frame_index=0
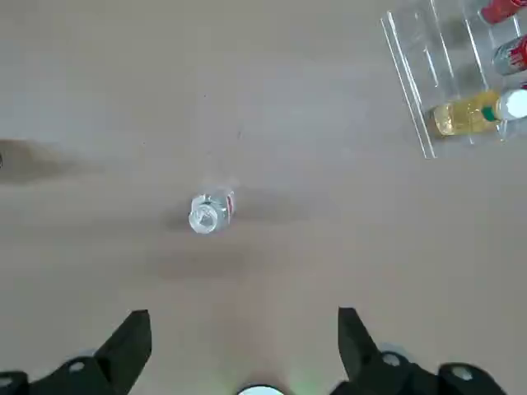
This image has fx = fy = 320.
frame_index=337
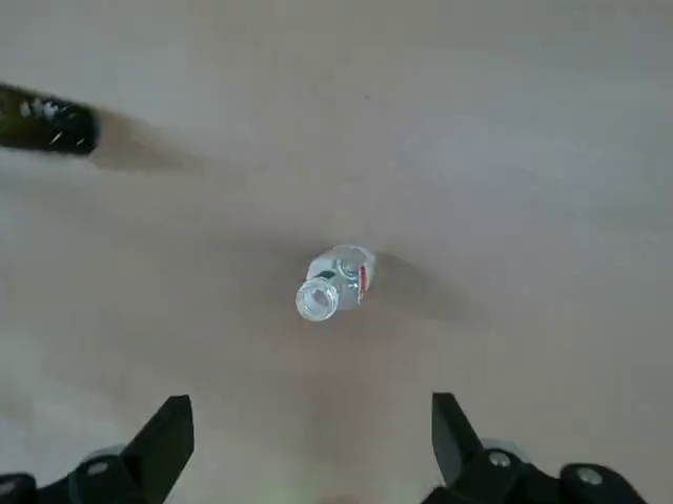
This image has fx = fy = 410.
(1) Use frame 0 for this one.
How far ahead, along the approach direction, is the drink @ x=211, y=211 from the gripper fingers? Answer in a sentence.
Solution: Depth-wise, along the approach, the drink @ x=211, y=211 lies in front of the fingers by 31.4 cm.
